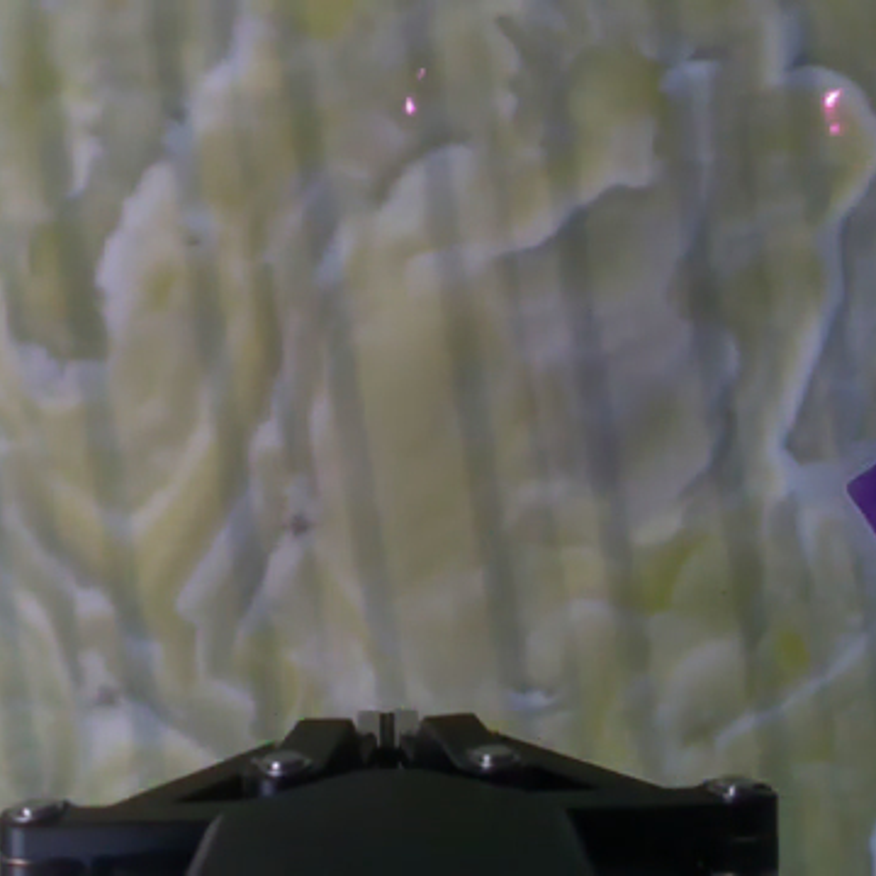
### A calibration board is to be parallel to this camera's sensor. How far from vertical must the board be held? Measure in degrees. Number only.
87

